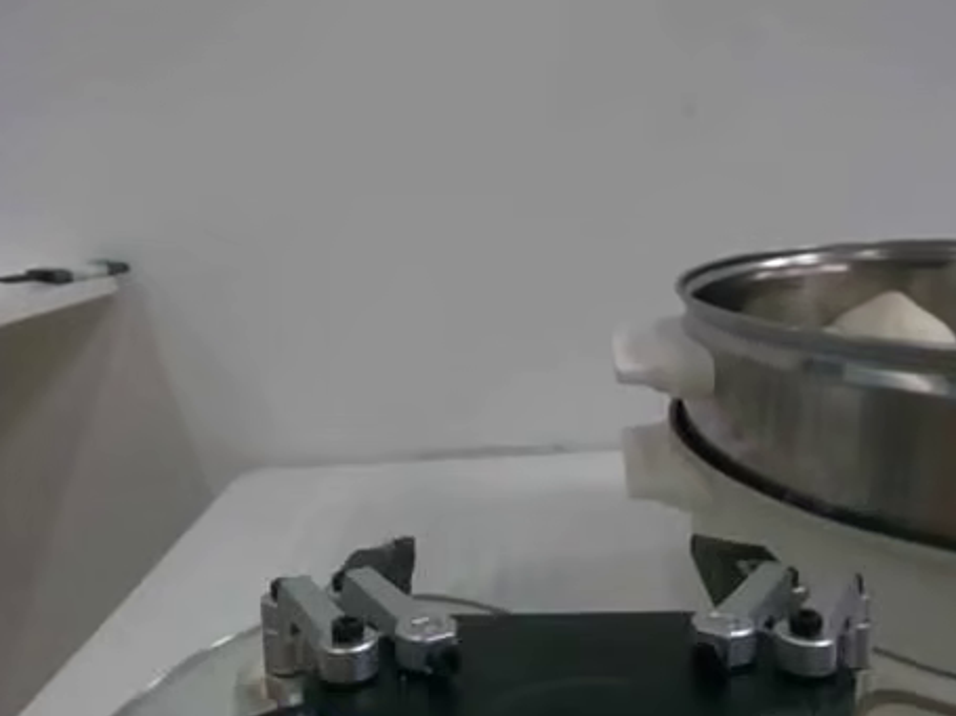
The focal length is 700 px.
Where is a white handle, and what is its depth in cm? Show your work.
Position in the image: (664, 362)
Opposite edges: (614, 358), (711, 358)
Apparent size = 711 − 614 = 97 px
Physical size ≈ 4.6 cm
Depth = focal length × physical size ÷ apparent size = 700 × 4.6 ÷ 97 = 33.2 cm
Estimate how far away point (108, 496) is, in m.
0.776
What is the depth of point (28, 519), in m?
0.789
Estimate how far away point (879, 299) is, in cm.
41.1
